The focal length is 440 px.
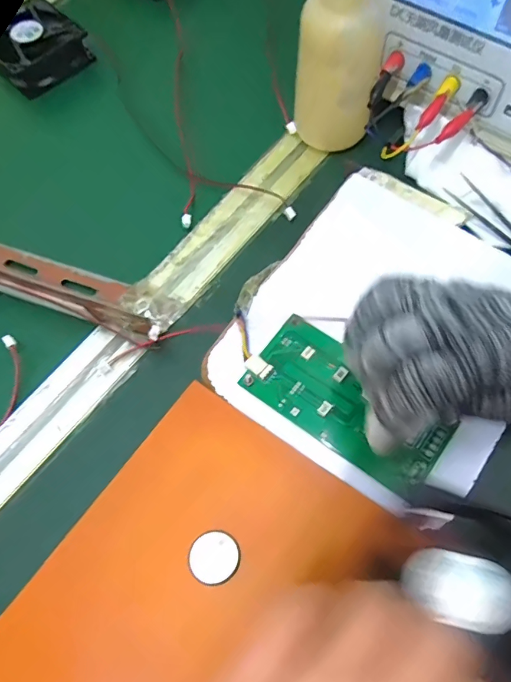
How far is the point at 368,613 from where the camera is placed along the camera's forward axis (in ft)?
0.41

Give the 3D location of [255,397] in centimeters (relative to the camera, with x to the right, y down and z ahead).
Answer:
(0.1, 3.9, 29.2)

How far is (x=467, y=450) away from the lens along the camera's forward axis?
10.75 inches

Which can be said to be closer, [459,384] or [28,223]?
[459,384]

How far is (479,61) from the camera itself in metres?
0.34

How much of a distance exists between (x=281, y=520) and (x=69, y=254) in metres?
0.46

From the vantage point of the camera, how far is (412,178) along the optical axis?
0.38 meters

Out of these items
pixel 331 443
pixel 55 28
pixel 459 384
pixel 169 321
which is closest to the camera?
pixel 459 384

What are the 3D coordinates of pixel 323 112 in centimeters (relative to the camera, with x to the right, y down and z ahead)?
(5.7, -17.9, 37.8)

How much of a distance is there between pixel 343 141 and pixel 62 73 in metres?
0.28

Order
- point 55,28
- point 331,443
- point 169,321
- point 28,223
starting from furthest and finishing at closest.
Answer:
point 28,223 > point 55,28 > point 169,321 > point 331,443

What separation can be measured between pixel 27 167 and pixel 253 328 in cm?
39.8

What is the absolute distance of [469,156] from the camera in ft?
1.19

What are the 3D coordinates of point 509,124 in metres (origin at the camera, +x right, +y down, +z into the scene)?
(0.201, -0.167, 0.359)

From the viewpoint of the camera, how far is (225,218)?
0.38 m

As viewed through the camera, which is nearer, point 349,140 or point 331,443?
point 331,443

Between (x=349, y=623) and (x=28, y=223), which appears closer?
(x=349, y=623)

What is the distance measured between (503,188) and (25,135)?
496 millimetres

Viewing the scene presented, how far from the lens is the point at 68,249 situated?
580 millimetres

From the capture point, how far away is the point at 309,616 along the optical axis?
0.420 ft

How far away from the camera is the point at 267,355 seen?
0.30m

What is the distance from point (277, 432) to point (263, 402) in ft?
0.07

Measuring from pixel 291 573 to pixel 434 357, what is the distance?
148 mm
